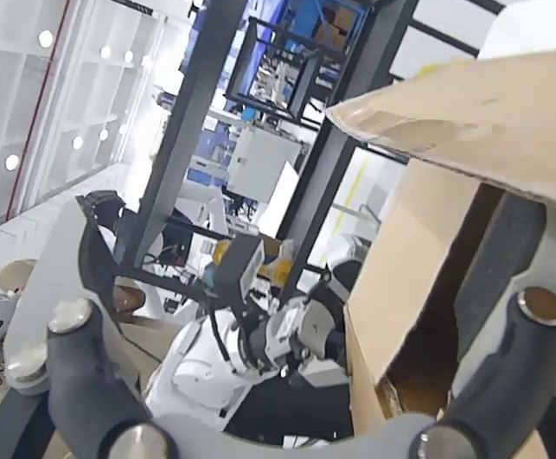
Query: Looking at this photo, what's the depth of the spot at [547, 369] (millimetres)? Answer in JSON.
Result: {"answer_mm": 68}
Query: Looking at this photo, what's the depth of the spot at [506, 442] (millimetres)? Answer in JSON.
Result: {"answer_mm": 64}
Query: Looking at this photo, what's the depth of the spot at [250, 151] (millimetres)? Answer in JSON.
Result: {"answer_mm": 3177}
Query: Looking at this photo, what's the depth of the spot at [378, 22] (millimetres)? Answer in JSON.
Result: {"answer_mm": 937}
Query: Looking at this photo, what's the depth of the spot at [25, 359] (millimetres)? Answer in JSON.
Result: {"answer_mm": 84}
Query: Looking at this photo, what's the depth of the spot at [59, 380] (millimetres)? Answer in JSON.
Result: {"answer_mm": 76}
